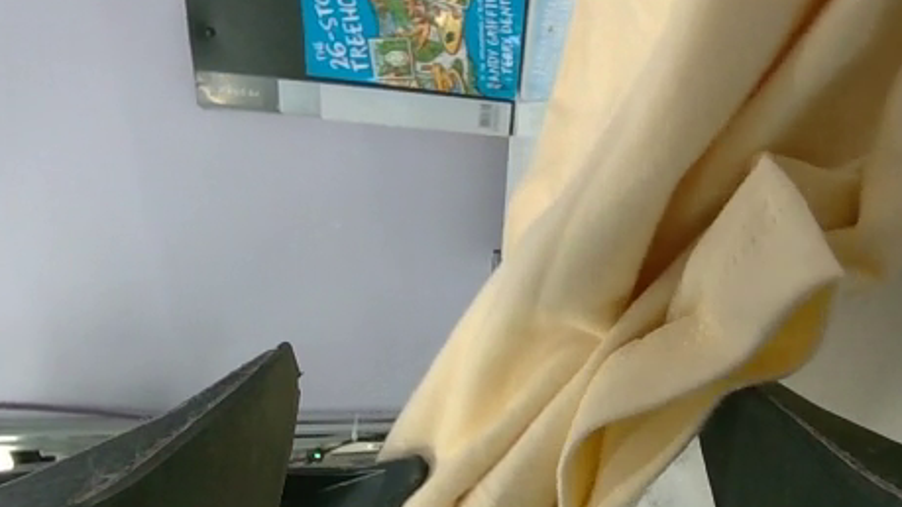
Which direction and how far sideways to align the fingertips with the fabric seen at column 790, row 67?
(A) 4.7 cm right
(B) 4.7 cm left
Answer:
A
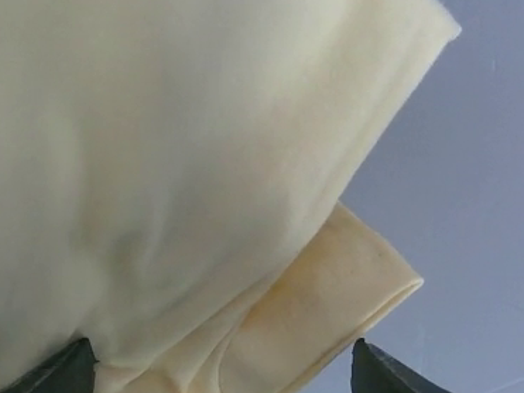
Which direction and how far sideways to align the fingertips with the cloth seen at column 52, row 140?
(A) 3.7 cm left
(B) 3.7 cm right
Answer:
A
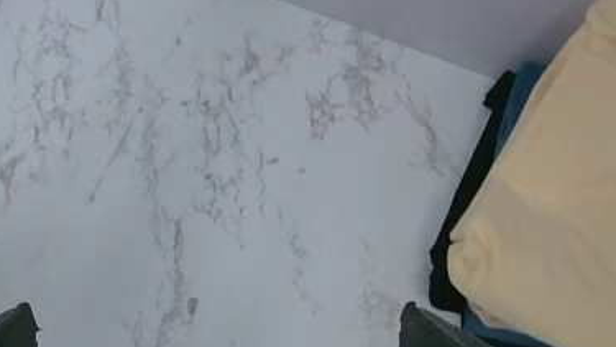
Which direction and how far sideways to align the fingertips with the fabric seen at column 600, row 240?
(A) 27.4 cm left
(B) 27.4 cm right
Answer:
B
